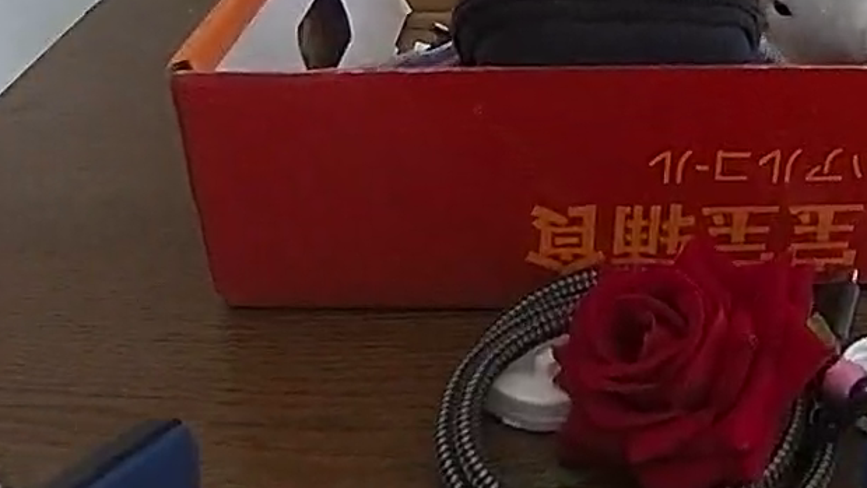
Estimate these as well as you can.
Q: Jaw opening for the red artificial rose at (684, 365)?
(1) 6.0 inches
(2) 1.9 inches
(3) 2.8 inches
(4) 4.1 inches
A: 2
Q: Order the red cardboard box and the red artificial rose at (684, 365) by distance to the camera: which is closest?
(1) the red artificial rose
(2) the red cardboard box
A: 1
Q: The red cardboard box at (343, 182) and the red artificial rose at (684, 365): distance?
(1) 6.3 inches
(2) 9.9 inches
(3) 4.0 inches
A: 3
